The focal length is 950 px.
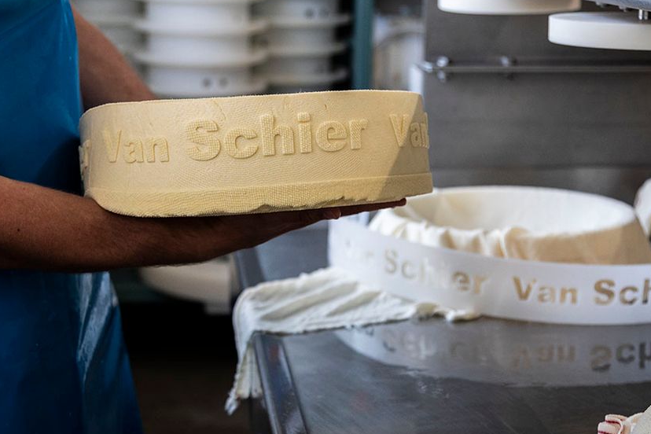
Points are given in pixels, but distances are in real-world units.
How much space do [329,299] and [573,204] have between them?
1.47ft

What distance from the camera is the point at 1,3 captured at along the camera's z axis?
93cm

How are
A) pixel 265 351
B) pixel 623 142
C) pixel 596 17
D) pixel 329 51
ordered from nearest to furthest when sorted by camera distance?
pixel 596 17
pixel 265 351
pixel 623 142
pixel 329 51

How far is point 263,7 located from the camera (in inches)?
108

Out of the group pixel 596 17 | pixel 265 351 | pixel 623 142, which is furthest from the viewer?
pixel 623 142

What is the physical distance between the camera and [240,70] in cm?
267

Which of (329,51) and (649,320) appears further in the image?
(329,51)

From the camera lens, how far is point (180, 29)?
8.31 feet

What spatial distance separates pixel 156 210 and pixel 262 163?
0.11 m

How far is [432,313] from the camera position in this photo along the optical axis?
1.33 m

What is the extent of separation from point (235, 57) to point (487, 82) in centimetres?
94

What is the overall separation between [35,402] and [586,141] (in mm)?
1212

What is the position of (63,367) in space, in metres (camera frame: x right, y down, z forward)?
(-0.29, 0.17, 1.06)

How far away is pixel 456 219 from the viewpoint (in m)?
1.58

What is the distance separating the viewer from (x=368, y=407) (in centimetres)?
105

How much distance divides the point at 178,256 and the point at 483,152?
109 cm

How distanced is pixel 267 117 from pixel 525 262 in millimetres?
588

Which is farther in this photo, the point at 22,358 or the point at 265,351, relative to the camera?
the point at 265,351

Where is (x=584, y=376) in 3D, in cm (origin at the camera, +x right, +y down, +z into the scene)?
(31, 19, 113)

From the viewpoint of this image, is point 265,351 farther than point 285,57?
No

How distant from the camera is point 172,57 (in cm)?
258

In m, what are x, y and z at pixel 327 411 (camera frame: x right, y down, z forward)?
(0.00, 0.21, 1.04)

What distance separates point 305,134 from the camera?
0.82m
